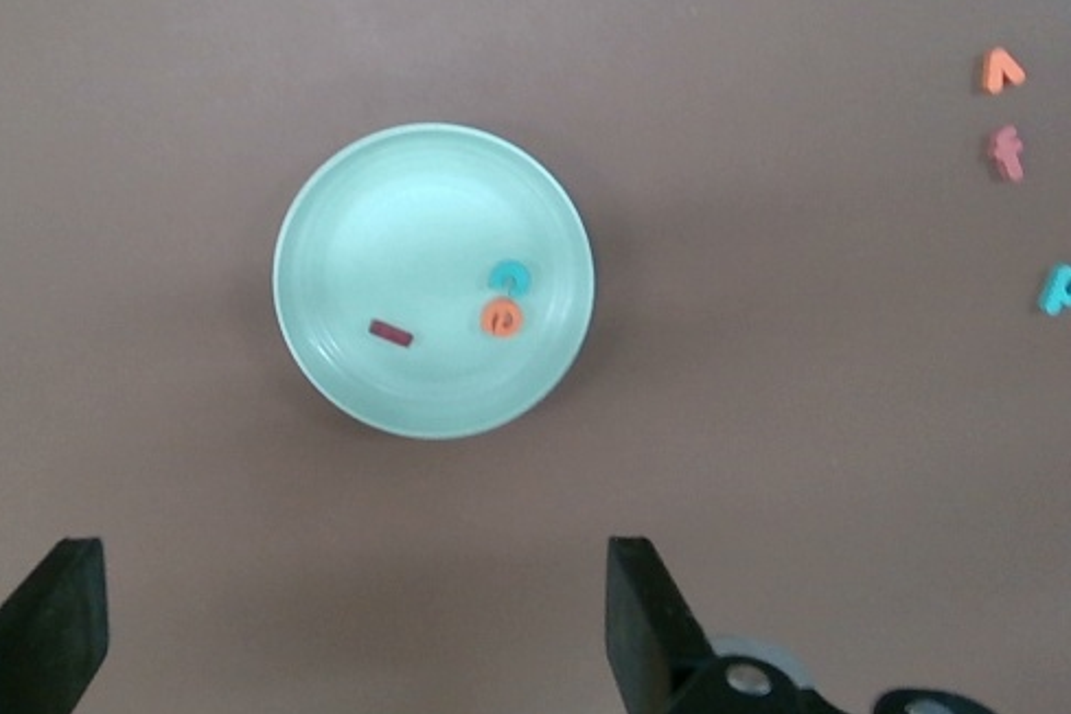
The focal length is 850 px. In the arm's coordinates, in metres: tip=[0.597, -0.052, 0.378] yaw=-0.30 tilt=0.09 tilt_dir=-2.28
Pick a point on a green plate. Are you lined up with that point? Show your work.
Green plate: at (428, 224)
Going straight down, the gripper lands at: (417, 229)
Gap right in the image ~ 0.007 m
Gap up in the image ~ 0.003 m
Image right, in the arm's axes = (cos(yaw), sin(yaw)) = (cos(-0.30), sin(-0.30)) = (0.955, -0.296)
Image up, in the arm's axes = (-sin(yaw), cos(yaw)) = (0.296, 0.955)
Move = gap right * image right + gap up * image up = 0.007 * (0.955, -0.296) + 0.003 * (0.296, 0.955) = (0.008, 0.001) m
Goal = tip + move = (0.597, -0.052) + (0.008, 0.001) = (0.605, -0.051) m
Distance to move = sqrt(0.008**2 + 0.001**2) = 0.008 m
Lined up (within 0.02 m)? 0.008 < 0.02, so yes
